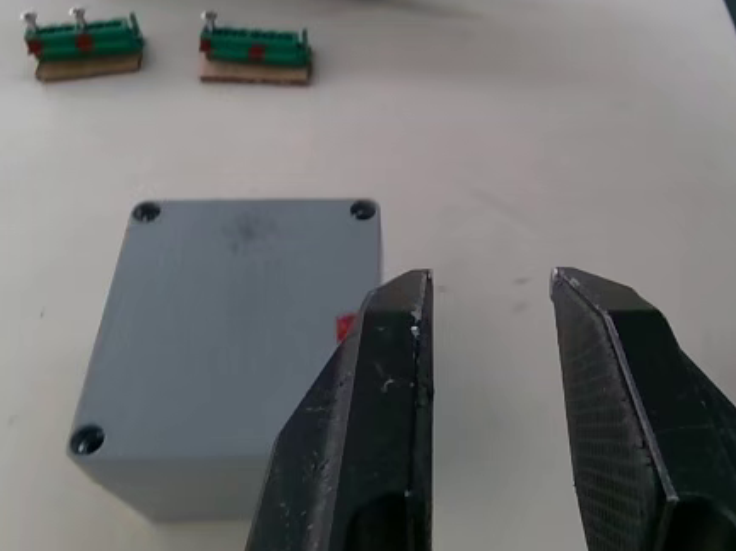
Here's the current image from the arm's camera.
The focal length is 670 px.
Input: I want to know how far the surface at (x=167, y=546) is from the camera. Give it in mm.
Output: 196 mm
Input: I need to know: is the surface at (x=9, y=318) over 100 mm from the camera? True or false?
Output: true
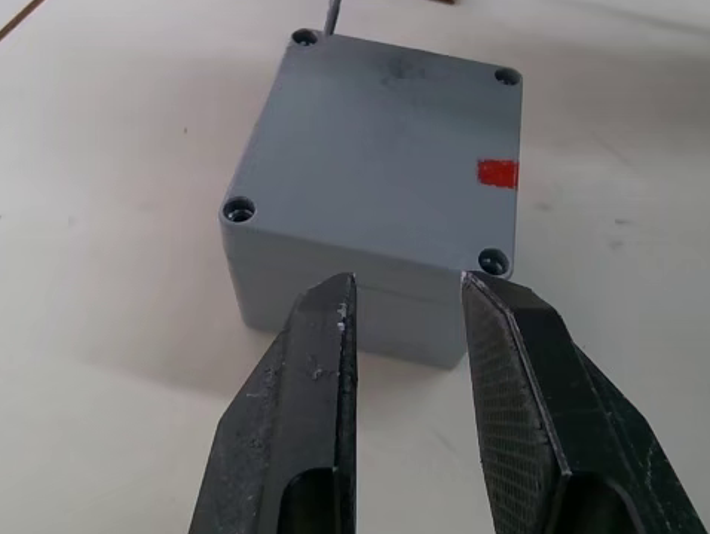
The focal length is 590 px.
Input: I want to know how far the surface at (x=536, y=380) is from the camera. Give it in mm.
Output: 68 mm
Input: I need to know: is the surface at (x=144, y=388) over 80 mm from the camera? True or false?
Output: true
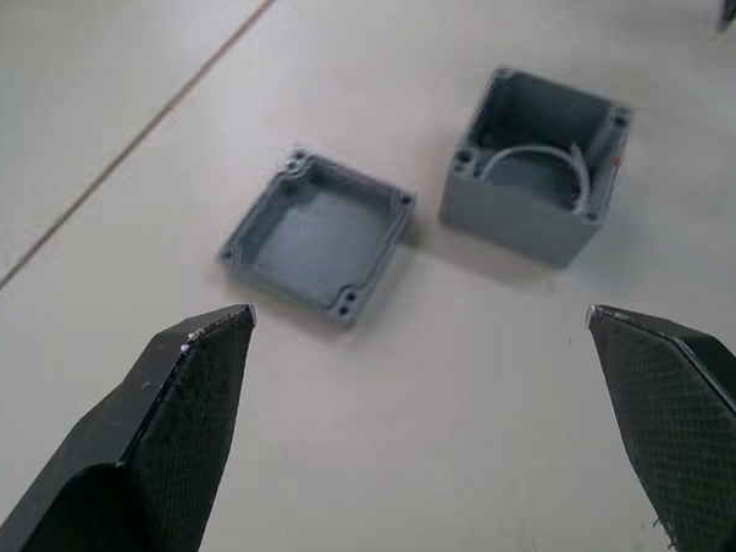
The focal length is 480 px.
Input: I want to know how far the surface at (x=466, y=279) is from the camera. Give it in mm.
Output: 239 mm
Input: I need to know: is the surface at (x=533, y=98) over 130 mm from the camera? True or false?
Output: true
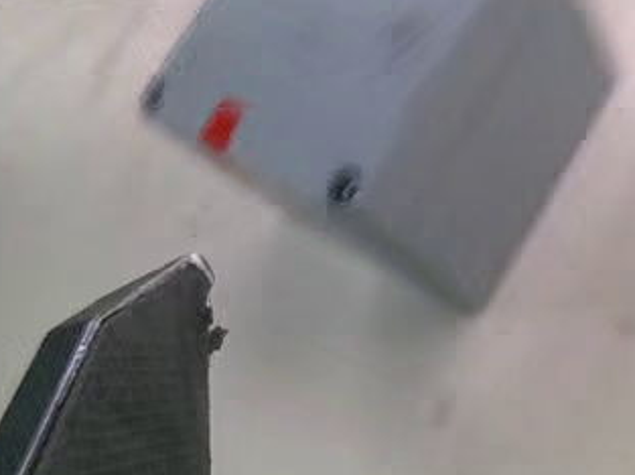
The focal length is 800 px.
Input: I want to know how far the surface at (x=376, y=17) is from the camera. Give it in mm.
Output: 145 mm
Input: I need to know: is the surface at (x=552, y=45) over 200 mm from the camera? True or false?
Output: false
